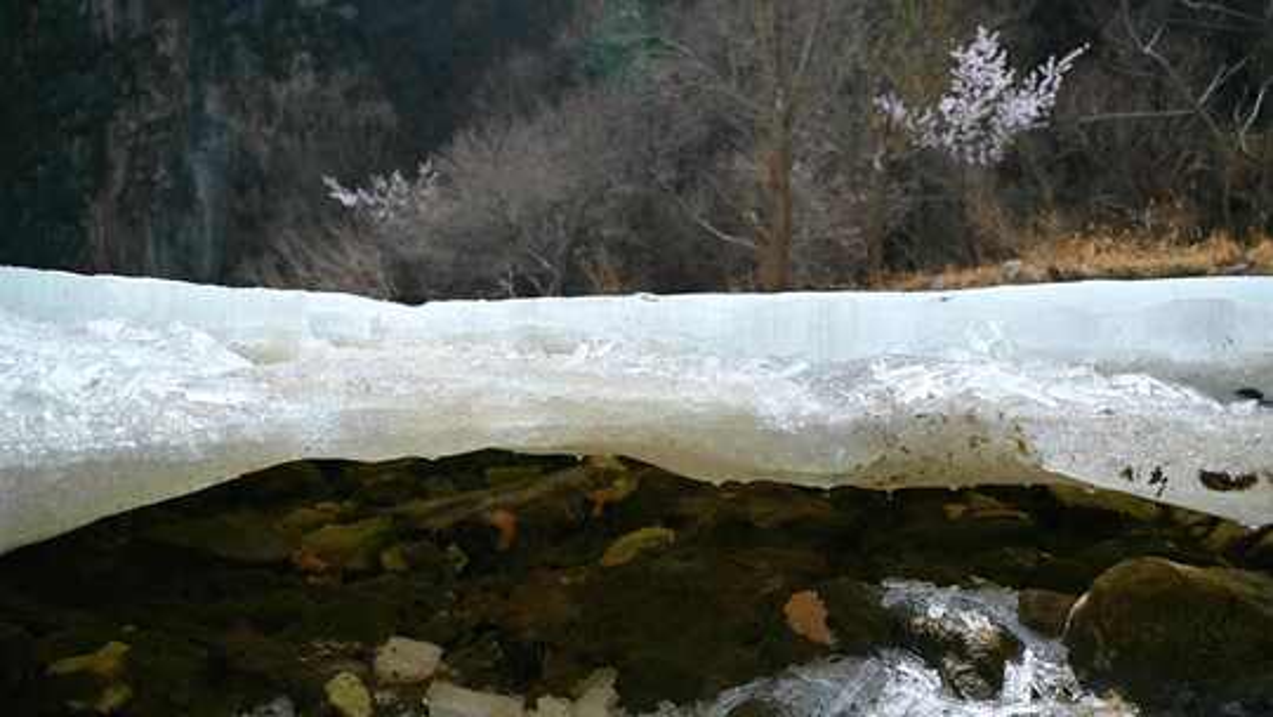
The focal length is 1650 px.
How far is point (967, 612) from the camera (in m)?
3.10
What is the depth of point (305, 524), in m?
3.38
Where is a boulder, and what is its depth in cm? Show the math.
Pixel: (960, 647)
Endpoints: (894, 604), (1003, 673)
Size in pixels = sqrt((1003 - 894)^2 + (673 - 604)^2) = 129 px
Physical size ≈ 23.6 cm
Depth = focal length * physical size / size in pixels = 1650 * 23.6 / 129 = 301.9 cm
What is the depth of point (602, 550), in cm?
332.5
